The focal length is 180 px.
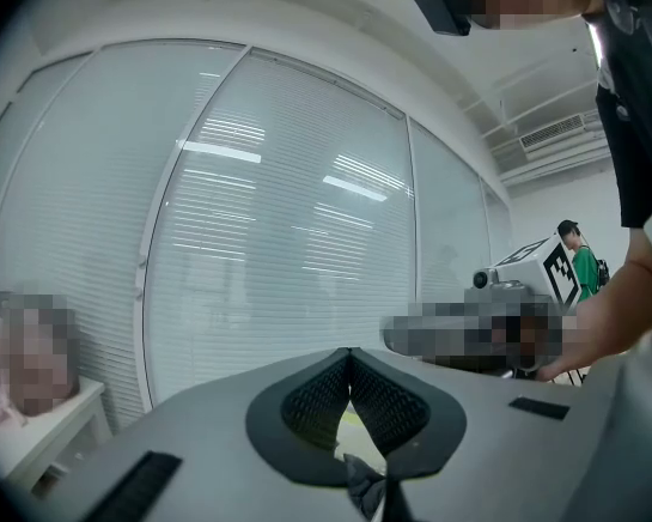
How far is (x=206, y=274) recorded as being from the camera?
20.84 inches

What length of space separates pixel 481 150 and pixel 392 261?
88.63 inches

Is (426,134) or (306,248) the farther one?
(426,134)

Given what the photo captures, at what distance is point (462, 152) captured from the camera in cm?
128.3

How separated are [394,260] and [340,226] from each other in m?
0.311

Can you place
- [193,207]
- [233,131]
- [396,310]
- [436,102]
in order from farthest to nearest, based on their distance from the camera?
[436,102] → [396,310] → [233,131] → [193,207]

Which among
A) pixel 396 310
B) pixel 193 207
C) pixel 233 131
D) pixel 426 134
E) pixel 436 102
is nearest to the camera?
pixel 193 207

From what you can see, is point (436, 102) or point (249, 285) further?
point (436, 102)

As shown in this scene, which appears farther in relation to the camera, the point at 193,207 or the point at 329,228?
the point at 329,228

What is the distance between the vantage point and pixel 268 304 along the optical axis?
1.953ft

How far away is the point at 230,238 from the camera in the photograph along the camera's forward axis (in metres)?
0.569

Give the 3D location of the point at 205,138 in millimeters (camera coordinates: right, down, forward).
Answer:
(-469, -457, 548)

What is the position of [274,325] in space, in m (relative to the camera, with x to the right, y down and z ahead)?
(-0.177, 0.217, 0.594)

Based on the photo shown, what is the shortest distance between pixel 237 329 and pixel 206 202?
43.1 centimetres

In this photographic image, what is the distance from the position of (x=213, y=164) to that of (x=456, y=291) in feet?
4.654

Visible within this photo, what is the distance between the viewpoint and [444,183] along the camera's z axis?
41.94 inches

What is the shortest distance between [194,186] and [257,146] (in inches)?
11.06

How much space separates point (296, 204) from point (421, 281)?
2.373ft

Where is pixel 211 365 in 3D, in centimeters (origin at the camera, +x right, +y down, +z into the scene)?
(-38.1, 33.8, 50.0)

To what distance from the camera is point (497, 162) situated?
1.780 metres

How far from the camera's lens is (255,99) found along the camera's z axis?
633mm

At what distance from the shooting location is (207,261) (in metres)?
0.535

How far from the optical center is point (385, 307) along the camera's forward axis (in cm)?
77.1
